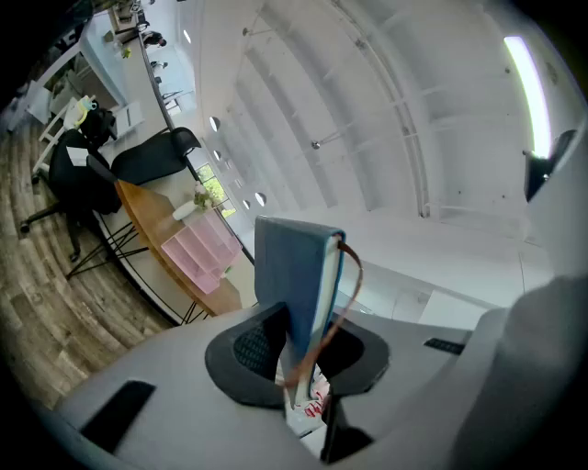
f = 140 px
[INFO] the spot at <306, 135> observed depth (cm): 304.2
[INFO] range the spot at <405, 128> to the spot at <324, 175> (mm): 2226
